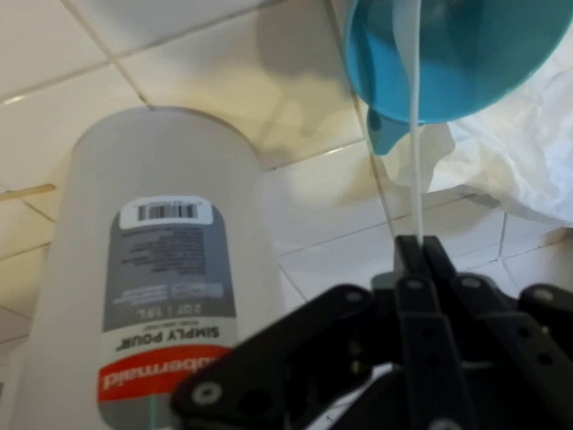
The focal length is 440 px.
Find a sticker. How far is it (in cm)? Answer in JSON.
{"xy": [170, 327], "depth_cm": 16.9}
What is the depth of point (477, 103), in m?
0.218
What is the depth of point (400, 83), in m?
0.214
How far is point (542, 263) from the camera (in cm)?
50.6
